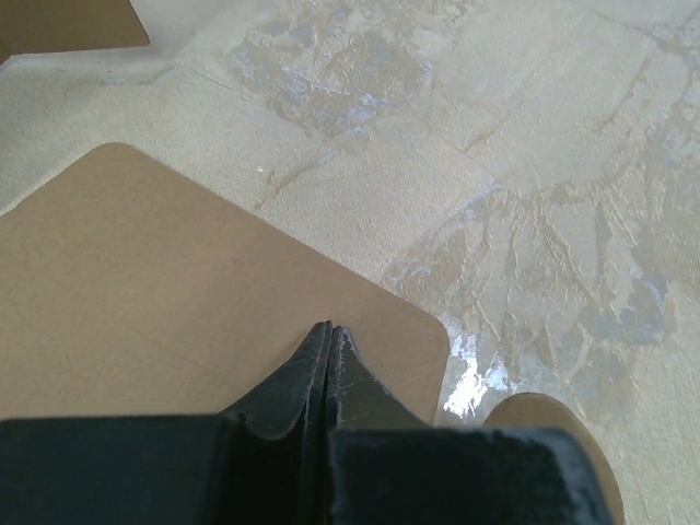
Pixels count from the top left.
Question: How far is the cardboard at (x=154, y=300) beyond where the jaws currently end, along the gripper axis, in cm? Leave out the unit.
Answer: 1.0

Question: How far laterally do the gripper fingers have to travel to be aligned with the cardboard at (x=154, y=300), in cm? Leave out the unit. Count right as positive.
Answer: -6.3

